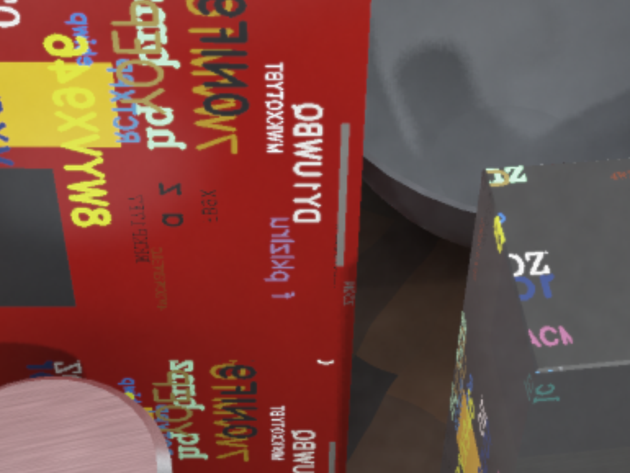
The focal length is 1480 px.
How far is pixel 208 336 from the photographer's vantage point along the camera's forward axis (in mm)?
486

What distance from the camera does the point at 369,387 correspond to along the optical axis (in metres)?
0.58

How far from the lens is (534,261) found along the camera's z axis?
15.43 inches

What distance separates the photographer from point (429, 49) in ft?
2.23

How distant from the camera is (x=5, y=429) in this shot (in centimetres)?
43.9

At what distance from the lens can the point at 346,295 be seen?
0.47 metres

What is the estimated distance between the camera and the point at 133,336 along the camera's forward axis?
486mm

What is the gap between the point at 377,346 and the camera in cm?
59.7
